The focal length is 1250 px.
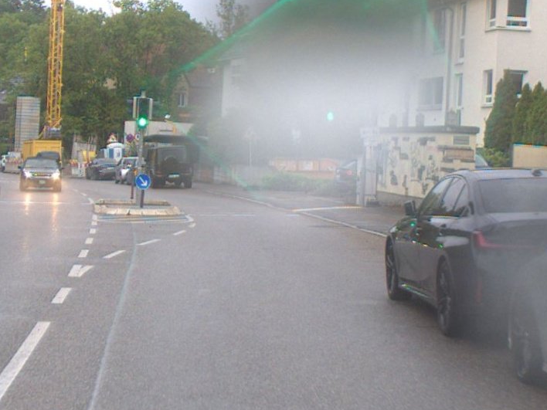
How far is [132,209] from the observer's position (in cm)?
3344

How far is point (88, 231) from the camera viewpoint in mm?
25012

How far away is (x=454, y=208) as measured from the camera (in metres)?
10.6

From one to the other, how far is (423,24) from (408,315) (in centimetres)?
4508

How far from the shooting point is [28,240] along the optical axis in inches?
882

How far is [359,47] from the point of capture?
72609 mm

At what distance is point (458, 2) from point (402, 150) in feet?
55.6

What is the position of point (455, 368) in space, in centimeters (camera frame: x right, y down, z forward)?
(135, 116, 943)

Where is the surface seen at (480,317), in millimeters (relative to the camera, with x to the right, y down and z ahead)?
(1764, 915, 10834)

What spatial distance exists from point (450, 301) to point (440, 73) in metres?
43.1

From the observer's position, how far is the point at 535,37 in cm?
4773

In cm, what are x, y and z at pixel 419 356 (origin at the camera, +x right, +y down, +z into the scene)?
(114, 112, 989)

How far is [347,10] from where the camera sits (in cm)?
7106

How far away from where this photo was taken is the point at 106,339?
10.5 metres

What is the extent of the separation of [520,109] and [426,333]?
34.4 m

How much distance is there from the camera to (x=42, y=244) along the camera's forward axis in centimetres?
2142
